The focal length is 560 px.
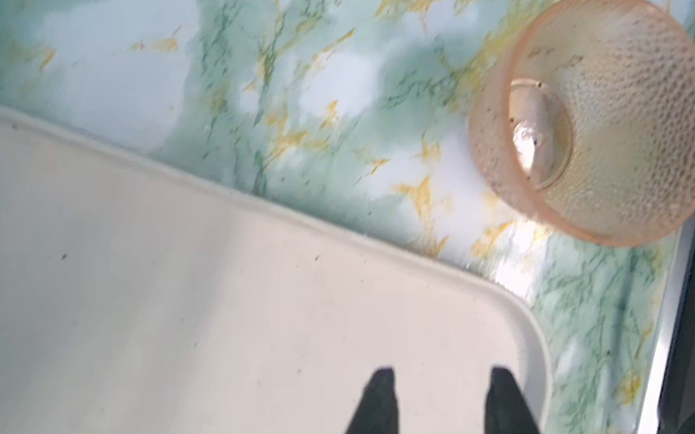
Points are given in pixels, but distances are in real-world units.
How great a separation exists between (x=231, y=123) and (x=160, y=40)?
1.62 inches

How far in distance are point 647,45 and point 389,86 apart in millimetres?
102

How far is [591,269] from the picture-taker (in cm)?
23.8

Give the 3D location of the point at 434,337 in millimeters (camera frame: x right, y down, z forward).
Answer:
(36, 42, 232)

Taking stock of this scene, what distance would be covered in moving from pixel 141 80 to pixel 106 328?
8.4cm

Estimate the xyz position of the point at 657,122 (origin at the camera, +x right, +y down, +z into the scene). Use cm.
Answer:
(11.3, -3.1, 18.6)

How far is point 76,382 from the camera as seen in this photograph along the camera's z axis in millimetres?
226

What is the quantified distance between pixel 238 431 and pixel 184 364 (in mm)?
29

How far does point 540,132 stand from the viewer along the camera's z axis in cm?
23.1

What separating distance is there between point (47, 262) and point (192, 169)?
0.177 ft

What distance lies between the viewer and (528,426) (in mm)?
83

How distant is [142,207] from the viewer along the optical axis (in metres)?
0.223

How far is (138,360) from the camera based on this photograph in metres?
0.227

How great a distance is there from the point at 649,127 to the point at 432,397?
0.126m

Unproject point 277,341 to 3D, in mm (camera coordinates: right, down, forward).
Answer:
(-23, 39, 229)

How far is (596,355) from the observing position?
240 mm

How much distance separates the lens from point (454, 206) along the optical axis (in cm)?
23.4

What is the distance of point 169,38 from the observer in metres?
0.224
